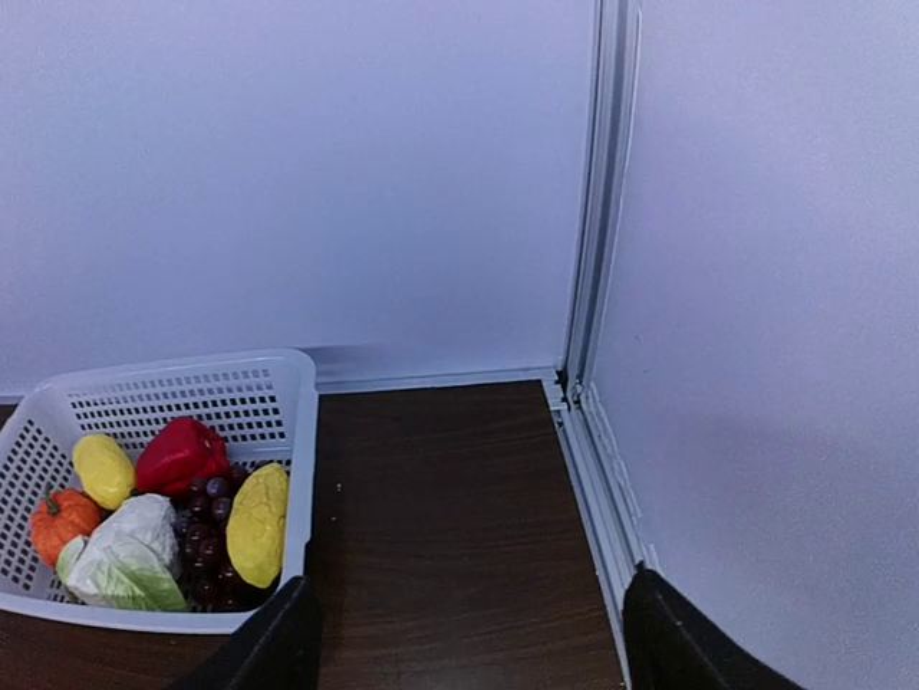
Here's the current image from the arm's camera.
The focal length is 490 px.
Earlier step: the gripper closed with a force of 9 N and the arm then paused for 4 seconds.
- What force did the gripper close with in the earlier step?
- The gripper closed with a force of 9 N.
- which way to nudge the arm for the food at column 160, row 509, left or right
- Left.
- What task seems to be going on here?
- Picking or placing produce with a gripper
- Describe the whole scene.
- A white perforated basket on the left holds a small orange pumpkin, a red pepper-like item, dark grapes, a leafy cabbage-like vegetable and two yellow items. It rests on a dark wood-look surface, with pale panels behind it and to the right meeting at a metal-edged corner. Two dark gripper fingers show at the bottom edge, with nothing held between them.
- Teleop check — nudging the hand 20 in forward, would it still be short of the food at column 160, row 509? Write 1 for yes and 0 for no.
- 0
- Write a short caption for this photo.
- A white plastic basket of fruit and vegetables sits on a dark wooden surface beside pale panels.
